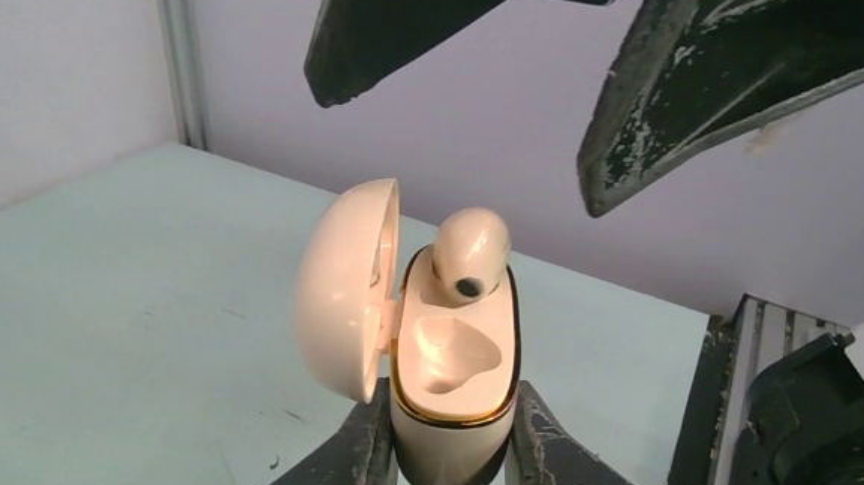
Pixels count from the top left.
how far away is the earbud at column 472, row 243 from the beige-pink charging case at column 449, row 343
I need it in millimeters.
Around 20 millimeters.
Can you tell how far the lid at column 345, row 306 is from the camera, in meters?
I'd say 0.10 meters.
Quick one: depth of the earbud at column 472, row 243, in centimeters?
Estimated at 12 centimeters.
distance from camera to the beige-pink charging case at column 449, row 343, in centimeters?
Depth: 12 centimeters.
